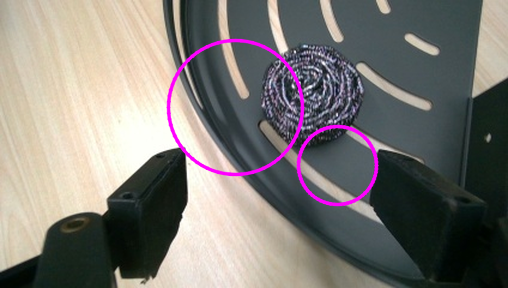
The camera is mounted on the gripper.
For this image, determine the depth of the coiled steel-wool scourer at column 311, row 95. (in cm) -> 14.1 cm
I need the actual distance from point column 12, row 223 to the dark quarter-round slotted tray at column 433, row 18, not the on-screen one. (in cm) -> 33.8 cm
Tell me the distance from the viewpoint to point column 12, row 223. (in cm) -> 19.1 cm
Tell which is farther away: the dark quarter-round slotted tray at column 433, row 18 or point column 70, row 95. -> Point column 70, row 95
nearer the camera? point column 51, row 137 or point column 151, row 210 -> Point column 151, row 210
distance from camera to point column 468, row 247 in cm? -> 6.4 cm
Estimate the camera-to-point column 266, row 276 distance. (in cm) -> 16.3 cm
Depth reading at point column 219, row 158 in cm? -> 18.2 cm
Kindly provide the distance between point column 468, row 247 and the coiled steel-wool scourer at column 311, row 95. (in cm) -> 9.5 cm
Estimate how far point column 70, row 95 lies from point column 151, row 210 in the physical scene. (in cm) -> 19.3 cm
